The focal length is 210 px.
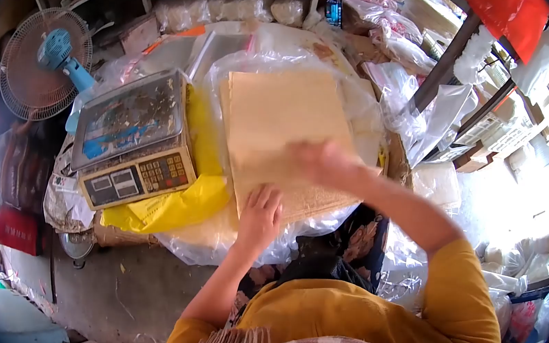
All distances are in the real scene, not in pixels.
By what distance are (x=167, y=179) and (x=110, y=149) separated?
166 mm

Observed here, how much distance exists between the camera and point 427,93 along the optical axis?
15.75 inches

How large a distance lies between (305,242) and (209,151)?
671 mm

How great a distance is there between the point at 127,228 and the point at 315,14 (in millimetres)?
976

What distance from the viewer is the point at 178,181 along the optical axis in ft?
1.46

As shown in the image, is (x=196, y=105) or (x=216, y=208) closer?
(x=216, y=208)

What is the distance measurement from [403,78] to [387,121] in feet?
0.83

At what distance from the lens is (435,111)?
13.37 inches

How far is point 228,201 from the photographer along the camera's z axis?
456 mm

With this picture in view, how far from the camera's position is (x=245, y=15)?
0.72 meters

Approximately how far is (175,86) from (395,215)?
0.54m

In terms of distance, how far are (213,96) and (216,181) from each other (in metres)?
0.22

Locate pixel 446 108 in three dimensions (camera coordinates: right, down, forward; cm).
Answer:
(36.8, -13.4, 32.7)

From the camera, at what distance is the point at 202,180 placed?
0.43m

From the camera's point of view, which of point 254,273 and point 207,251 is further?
point 254,273

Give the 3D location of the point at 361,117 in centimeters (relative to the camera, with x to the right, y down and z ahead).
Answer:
(23.9, -14.7, 53.4)

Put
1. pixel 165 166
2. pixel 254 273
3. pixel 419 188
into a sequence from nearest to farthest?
pixel 165 166, pixel 254 273, pixel 419 188

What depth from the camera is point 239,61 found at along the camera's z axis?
1.809ft

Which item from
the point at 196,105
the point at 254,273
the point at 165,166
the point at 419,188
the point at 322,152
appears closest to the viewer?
the point at 322,152

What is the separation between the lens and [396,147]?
49.0 cm

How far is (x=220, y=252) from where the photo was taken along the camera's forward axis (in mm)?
429

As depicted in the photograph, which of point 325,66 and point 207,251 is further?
point 325,66

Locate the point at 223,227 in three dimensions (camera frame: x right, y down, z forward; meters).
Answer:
(-0.112, 0.123, 0.445)
